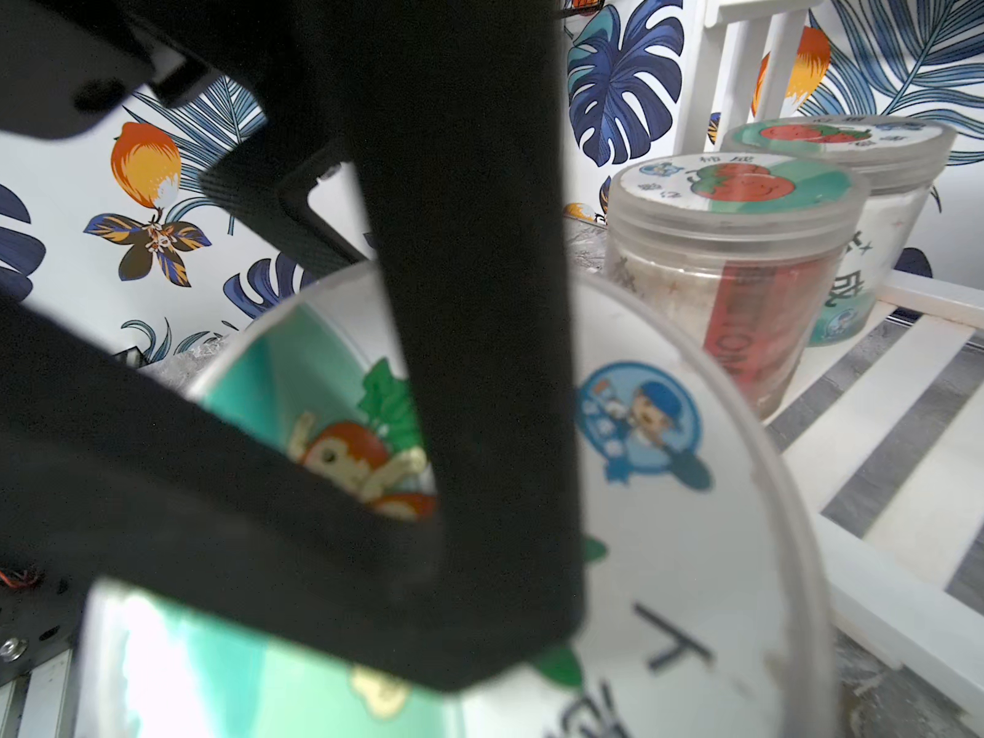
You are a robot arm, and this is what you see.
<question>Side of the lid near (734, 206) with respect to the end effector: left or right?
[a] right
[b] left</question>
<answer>a</answer>
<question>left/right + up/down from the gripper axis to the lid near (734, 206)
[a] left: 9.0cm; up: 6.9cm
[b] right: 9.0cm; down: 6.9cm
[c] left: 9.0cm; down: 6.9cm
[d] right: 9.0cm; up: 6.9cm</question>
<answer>d</answer>
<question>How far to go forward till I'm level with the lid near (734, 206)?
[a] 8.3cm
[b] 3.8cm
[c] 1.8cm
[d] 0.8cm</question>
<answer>a</answer>
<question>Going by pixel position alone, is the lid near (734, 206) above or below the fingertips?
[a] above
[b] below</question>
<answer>a</answer>
